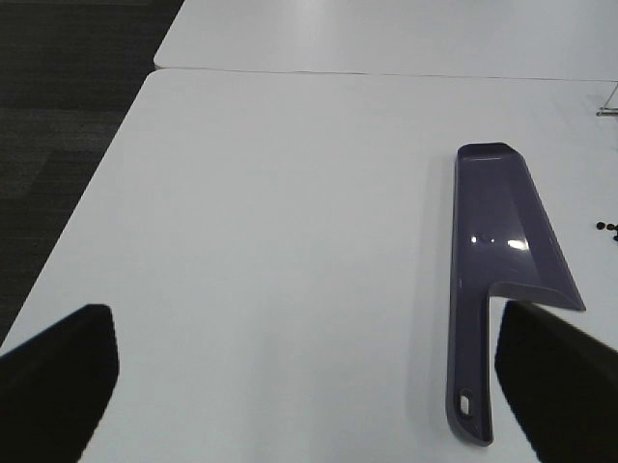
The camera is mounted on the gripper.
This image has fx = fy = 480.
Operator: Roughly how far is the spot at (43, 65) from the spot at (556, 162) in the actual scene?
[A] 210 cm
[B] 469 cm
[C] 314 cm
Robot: A
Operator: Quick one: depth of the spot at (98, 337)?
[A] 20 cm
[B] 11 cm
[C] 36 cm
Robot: B
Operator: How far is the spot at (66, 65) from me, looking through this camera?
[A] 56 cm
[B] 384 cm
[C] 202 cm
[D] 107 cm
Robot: C
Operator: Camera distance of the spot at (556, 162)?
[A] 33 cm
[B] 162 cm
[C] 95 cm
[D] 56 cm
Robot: D
